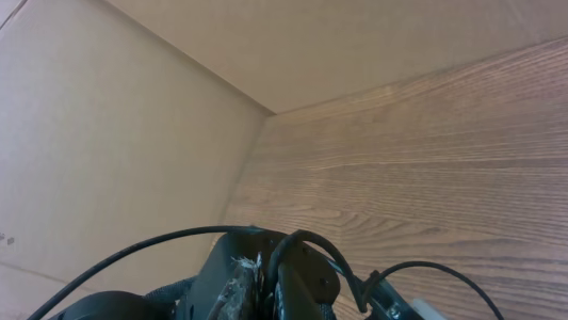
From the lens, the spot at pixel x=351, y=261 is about 52.7 cm away.
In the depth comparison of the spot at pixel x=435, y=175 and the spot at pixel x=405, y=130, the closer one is the spot at pixel x=435, y=175.
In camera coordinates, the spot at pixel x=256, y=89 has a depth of 90.7 cm.
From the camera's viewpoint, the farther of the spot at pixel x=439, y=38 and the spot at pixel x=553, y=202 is the spot at pixel x=439, y=38.
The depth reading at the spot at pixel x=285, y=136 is 90.4 cm.
